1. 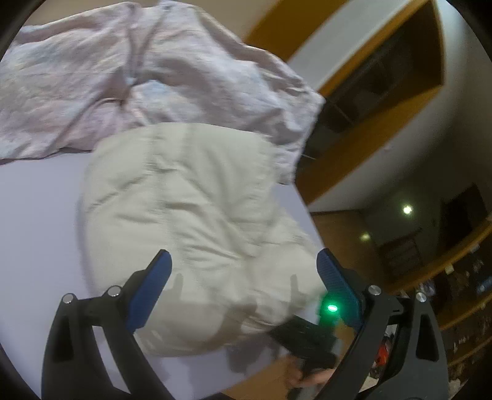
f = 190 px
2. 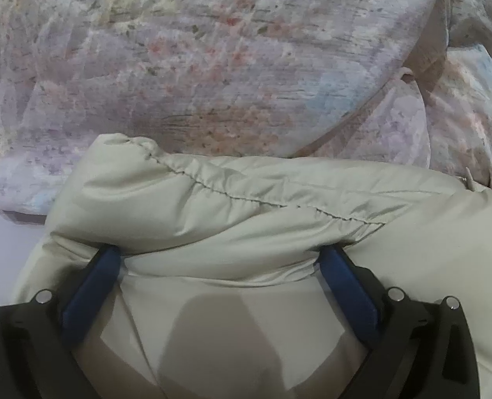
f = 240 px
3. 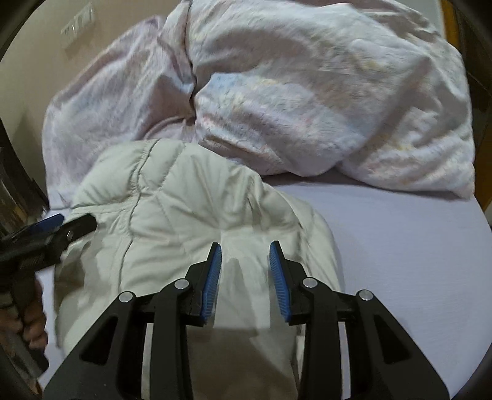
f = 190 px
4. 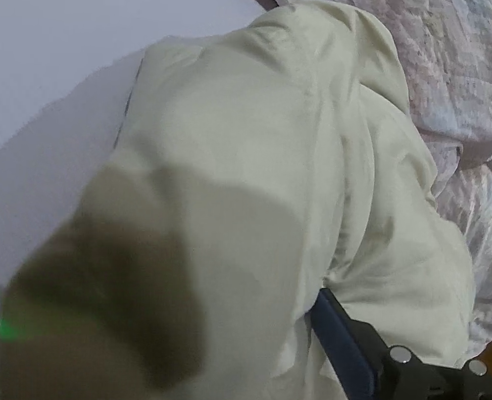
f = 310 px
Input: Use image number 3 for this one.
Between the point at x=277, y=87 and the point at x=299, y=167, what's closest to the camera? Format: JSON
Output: {"answer": "point at x=277, y=87"}
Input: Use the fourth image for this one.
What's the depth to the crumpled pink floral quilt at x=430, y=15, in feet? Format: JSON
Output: {"answer_ft": 0.8}
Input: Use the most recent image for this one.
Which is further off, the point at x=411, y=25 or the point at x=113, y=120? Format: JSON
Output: {"answer": "point at x=411, y=25"}
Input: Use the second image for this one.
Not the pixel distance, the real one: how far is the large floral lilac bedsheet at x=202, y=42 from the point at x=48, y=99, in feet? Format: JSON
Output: {"answer_ft": 0.3}
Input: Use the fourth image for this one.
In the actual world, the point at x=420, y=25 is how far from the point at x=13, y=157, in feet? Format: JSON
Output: {"answer_ft": 1.2}
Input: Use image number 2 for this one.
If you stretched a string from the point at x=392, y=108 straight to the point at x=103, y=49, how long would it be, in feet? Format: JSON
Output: {"answer_ft": 0.6}
